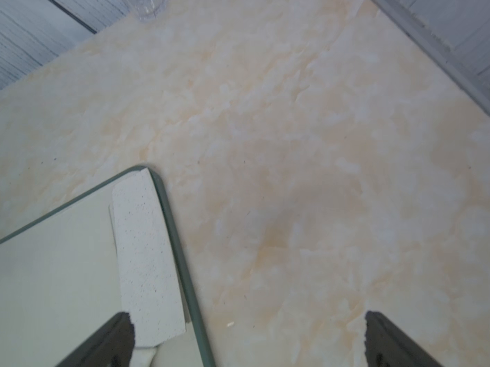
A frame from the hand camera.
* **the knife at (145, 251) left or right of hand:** Left
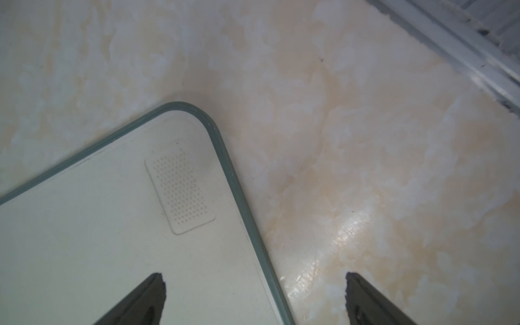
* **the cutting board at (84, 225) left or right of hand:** Left
